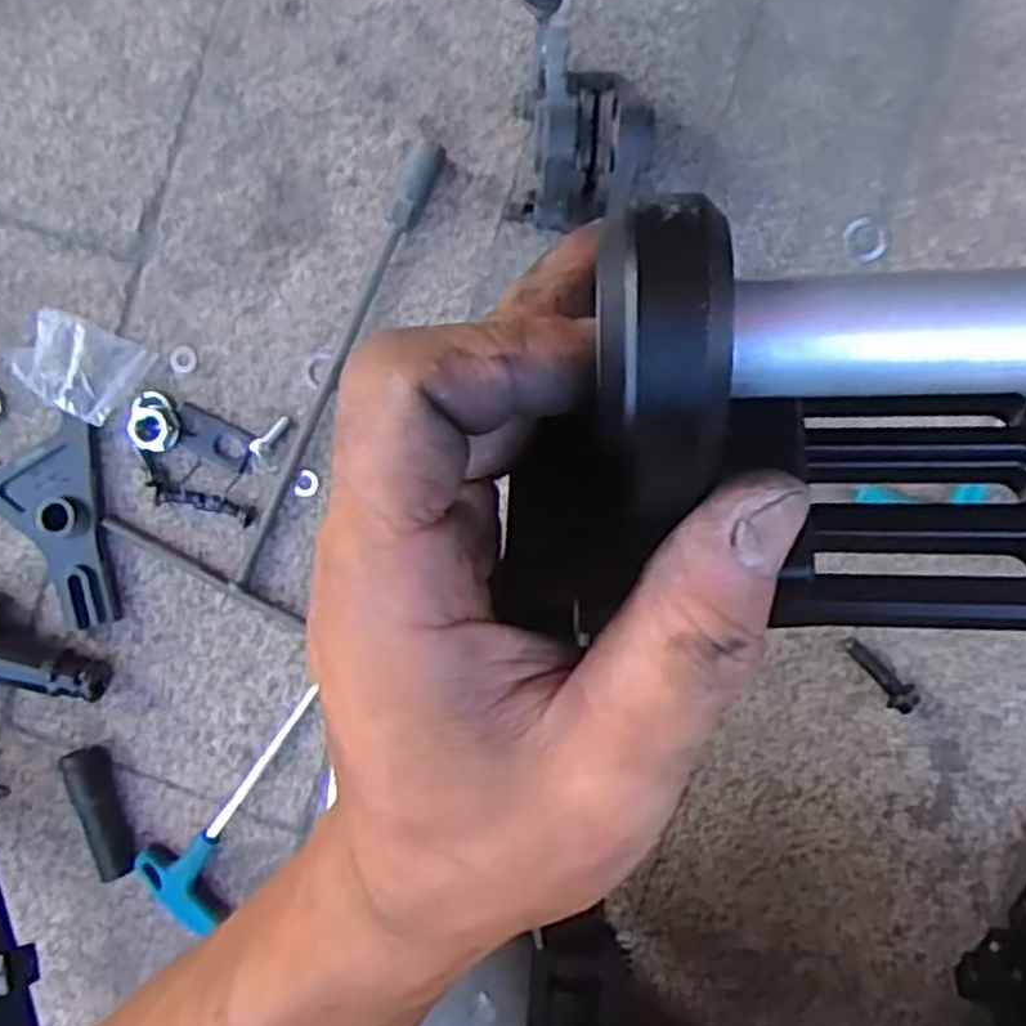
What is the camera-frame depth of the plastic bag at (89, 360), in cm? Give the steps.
Edges: (15, 349), (126, 400)
True size parallel to the image plane ~ 7.2 cm
Size in pixels = sqrt((126 - 15)**2 + (400 - 349)**2) = 122 px
Focal length ~ 900 px
Distance = focal length * true size / size in pixels = 900 * 7.2 / 122 = 53.1 cm
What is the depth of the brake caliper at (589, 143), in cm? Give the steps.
Edges: (557, 28), (558, 232)
True size parallel to the image plane ~ 11.0 cm
Size in pixels = sqrt((558 - 557)**2 + (232 - 28)**2) = 204 px
Distance = focal length * true size / size in pixels = 900 * 11.0 / 204 = 48.5 cm
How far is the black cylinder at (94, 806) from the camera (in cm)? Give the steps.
Edges: (79, 748), (120, 878)
True size parallel to the image plane ~ 8.2 cm
Size in pixels = sqrt((120 - 79)**2 + (878 - 748)**2) = 136 px
Distance = focal length * true size / size in pixels = 900 * 8.2 / 136 = 54.3 cm
